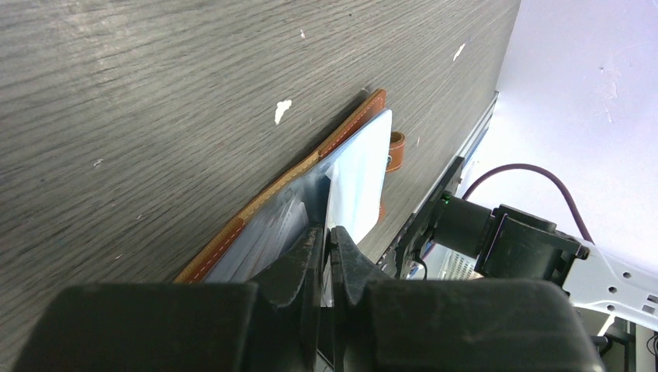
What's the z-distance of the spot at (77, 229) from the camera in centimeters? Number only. 7.7
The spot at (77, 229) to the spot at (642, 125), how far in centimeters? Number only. 68.6
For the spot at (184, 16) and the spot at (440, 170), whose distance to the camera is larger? spot at (440, 170)
